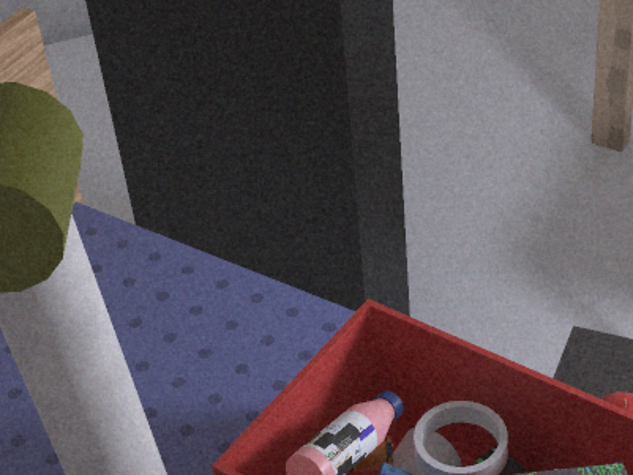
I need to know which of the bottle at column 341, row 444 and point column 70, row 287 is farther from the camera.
bottle at column 341, row 444

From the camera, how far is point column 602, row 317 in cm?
289

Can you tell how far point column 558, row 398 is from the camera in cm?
136

